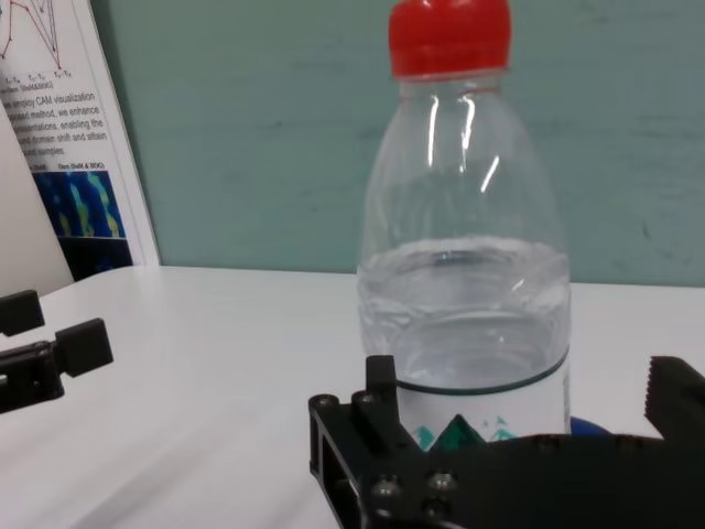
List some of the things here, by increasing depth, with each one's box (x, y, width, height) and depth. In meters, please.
1. clear plastic water bottle: [358, 0, 212, 449]; 0.175 m
2. blue round object: [571, 418, 39, 18]; 0.313 m
3. white paper poster: [0, 0, 159, 279]; 0.791 m

